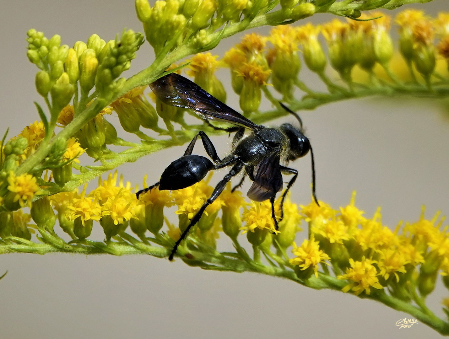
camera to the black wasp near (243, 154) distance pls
roughly 9.7 cm
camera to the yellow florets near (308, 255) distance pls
roughly 8.3 cm
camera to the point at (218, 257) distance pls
roughly 8.2 cm
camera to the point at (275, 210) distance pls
roughly 8.8 cm
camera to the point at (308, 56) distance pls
roughly 9.8 cm
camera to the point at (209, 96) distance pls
roughly 9.4 cm
